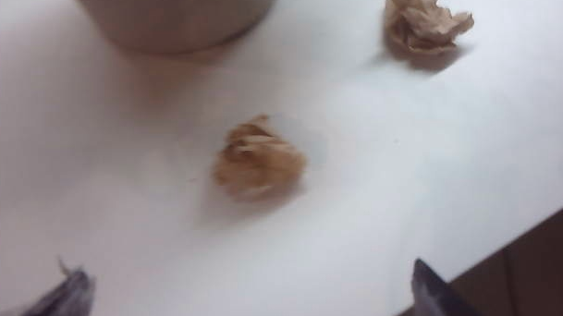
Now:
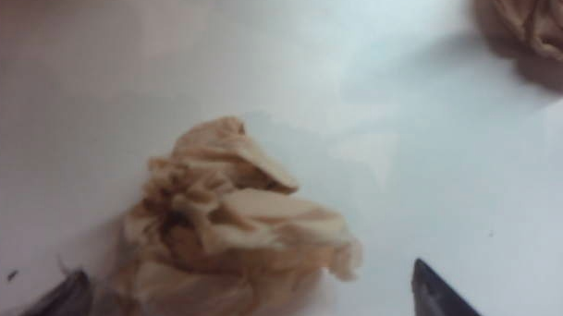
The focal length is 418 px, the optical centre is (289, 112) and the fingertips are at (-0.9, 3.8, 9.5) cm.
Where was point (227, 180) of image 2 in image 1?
[247, 132]
